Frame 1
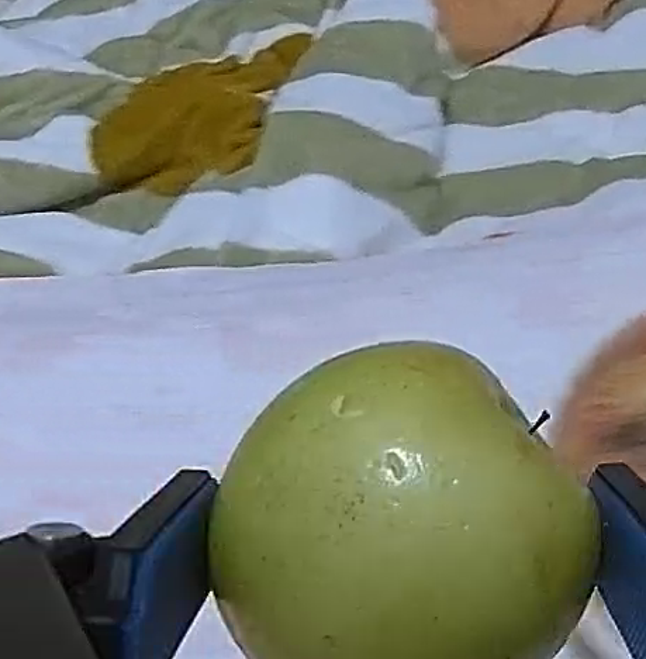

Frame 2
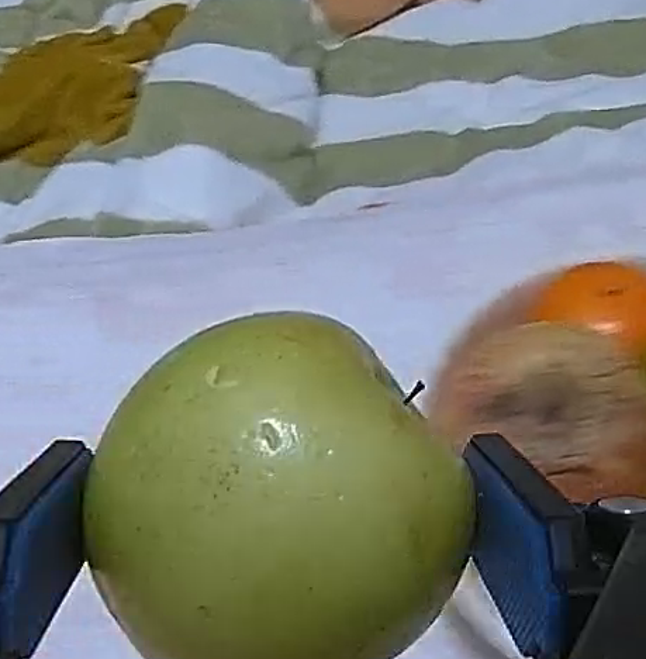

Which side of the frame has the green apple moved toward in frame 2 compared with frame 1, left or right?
left
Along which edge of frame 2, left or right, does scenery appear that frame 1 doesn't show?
right
